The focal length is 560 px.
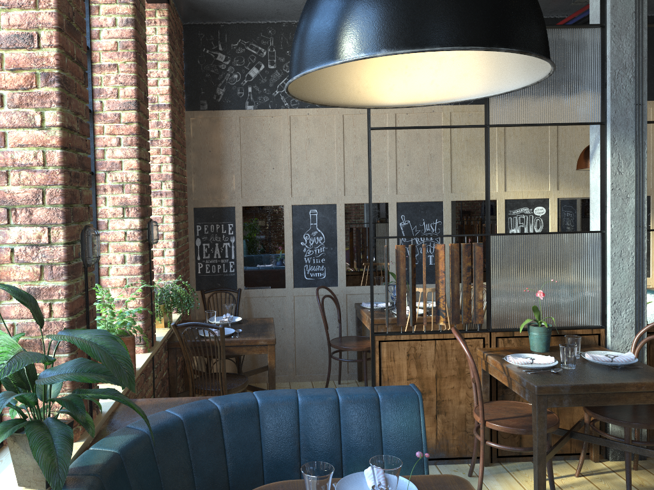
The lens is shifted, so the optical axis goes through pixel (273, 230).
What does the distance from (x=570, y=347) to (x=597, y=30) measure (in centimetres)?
195

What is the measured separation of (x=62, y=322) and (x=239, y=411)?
0.82 metres

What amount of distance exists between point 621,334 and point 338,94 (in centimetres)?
302

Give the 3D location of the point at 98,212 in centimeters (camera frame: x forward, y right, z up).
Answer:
(313, -97, 10)

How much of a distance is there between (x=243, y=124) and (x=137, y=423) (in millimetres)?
3471

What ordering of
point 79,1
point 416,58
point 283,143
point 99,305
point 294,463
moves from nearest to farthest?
point 416,58 → point 79,1 → point 294,463 → point 99,305 → point 283,143

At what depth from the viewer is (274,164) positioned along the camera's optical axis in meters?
5.16

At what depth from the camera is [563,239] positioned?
11.4 feet

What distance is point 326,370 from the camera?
5236mm

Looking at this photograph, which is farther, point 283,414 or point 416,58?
point 283,414

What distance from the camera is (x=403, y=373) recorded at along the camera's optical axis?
11.4ft

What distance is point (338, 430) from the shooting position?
7.64 feet

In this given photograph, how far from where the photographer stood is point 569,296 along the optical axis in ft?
11.5

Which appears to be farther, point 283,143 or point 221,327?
point 283,143

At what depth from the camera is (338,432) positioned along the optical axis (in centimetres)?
233

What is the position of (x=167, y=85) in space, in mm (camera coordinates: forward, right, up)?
(4316, -820, 1111)

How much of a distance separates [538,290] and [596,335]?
45cm

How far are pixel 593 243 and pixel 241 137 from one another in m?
2.96

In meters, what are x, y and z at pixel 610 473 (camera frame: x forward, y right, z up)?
(3.33, 1.99, -1.44)

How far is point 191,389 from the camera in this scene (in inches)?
146

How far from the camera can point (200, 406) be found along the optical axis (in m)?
2.28

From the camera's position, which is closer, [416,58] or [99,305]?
[416,58]

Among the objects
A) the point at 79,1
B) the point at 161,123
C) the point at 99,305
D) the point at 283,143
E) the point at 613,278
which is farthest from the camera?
the point at 283,143
